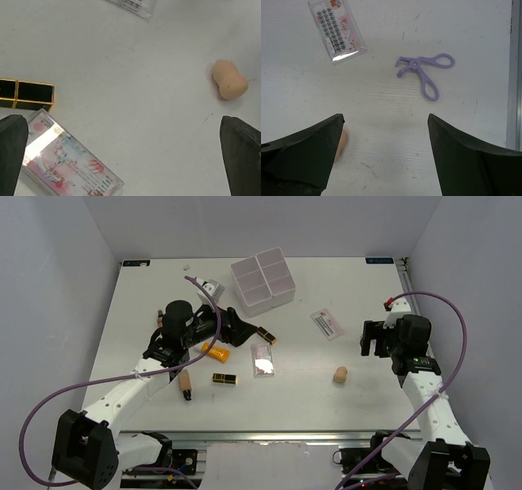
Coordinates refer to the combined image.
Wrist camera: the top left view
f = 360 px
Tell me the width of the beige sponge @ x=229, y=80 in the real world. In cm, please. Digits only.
3.6
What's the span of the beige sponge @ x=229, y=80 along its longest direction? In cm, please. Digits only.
5.4
